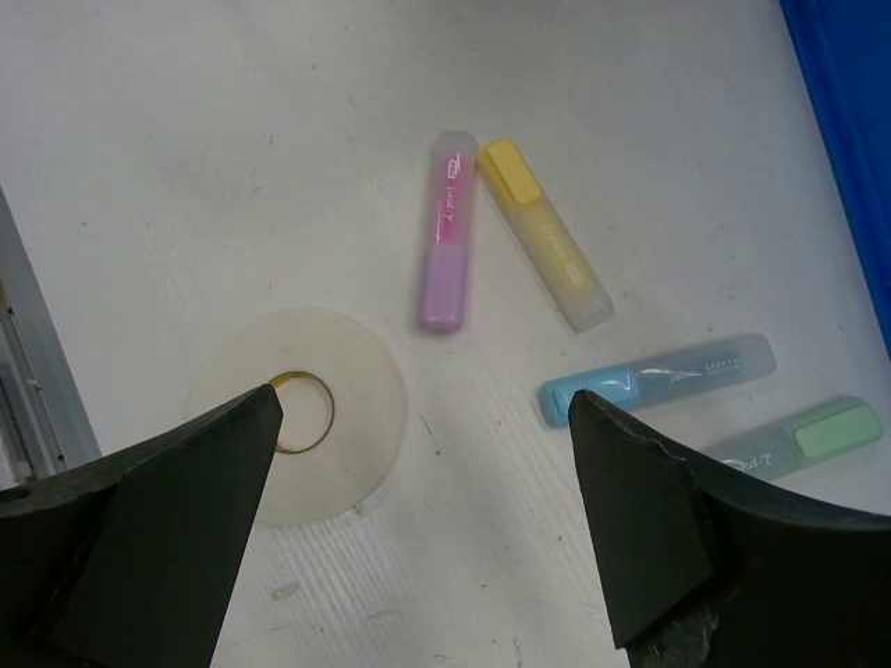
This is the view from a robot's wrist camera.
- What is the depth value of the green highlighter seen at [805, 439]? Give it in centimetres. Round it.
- Around 26 centimetres
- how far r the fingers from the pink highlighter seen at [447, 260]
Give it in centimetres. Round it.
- Around 15 centimetres
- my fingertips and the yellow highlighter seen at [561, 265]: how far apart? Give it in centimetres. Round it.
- Around 16 centimetres
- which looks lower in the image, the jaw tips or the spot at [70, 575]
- The spot at [70, 575]
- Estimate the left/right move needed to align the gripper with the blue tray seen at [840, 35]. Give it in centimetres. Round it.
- Right: 22 centimetres
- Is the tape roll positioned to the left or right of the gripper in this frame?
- Left
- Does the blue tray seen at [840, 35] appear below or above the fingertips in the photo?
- Above
